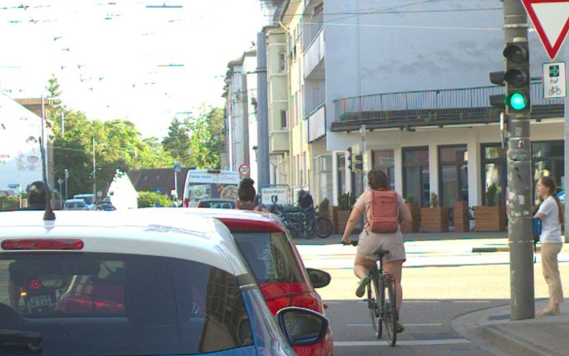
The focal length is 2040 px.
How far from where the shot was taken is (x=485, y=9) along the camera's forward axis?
74122 millimetres

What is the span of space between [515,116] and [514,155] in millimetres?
4581

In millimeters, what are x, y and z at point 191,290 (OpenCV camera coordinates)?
(-264, 317, 5815)

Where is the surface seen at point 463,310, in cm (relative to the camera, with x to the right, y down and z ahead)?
(230, 169, 2621)

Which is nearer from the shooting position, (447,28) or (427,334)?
(427,334)

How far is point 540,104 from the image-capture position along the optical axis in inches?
2919

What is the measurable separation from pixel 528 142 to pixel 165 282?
211 feet

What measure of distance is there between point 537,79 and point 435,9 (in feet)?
14.7

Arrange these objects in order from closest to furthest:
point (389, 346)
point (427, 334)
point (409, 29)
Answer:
point (389, 346)
point (427, 334)
point (409, 29)

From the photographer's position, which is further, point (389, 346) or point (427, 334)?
point (427, 334)

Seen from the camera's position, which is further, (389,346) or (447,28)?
(447,28)

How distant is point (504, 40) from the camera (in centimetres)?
7417

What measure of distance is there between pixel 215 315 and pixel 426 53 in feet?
225

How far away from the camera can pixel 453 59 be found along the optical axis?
74.0 meters

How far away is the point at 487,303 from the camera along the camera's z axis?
27321mm

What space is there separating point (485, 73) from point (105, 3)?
3466cm

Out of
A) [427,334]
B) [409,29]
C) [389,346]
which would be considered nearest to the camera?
[389,346]

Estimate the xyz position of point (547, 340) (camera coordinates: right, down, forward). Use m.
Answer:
(2.54, 1.55, 19.61)

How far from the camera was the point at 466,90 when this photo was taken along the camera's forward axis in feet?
243

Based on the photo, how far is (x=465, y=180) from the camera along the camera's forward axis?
79.2 metres

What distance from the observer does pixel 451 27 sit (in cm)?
7406

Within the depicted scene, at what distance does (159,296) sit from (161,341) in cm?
13

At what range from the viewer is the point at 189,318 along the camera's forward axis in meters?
5.74
